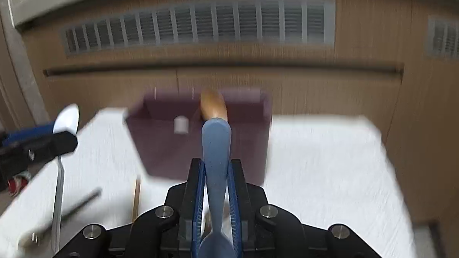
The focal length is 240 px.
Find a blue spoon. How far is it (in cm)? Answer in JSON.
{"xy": [215, 190], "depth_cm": 12.5}
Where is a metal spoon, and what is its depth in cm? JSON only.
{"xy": [37, 235], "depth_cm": 23.1}
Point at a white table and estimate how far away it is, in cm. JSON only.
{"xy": [324, 171], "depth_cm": 31.3}
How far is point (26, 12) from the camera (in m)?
0.439
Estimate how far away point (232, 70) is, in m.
0.431
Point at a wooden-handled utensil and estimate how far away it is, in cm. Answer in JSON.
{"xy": [212, 104], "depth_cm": 31.8}
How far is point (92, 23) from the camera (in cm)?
44.3
